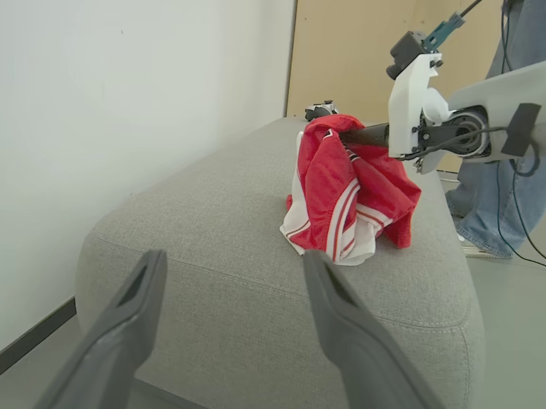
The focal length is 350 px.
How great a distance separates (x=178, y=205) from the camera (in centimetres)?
54.6

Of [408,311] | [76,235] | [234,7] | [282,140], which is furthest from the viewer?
[234,7]

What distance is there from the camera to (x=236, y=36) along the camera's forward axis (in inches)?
54.89

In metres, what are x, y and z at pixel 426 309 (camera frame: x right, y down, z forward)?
(0.176, 0.121, 0.399)

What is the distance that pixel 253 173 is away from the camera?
2.230 ft

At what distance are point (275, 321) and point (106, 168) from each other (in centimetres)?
65.3

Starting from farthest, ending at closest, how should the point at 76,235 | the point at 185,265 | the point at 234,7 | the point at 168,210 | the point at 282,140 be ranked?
1. the point at 234,7
2. the point at 282,140
3. the point at 76,235
4. the point at 168,210
5. the point at 185,265

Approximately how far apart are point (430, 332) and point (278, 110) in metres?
1.870

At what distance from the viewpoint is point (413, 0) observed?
5.994 feet

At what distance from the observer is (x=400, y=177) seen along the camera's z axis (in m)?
0.439

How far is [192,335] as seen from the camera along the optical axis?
17.48 inches

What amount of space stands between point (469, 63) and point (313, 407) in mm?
1828

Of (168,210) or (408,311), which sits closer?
(408,311)

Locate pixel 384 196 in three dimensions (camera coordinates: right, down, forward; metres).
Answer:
(0.135, -0.009, 0.431)

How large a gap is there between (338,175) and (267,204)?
161mm

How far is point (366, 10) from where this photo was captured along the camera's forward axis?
6.207 ft

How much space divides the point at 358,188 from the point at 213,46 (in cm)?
101.7

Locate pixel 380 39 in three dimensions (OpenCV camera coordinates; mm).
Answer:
(562, -862, 1921)

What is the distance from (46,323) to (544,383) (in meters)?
1.126

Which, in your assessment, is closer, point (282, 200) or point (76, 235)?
point (282, 200)

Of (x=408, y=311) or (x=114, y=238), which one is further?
(x=114, y=238)

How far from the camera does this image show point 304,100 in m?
2.113

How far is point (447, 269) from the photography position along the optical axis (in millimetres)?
459
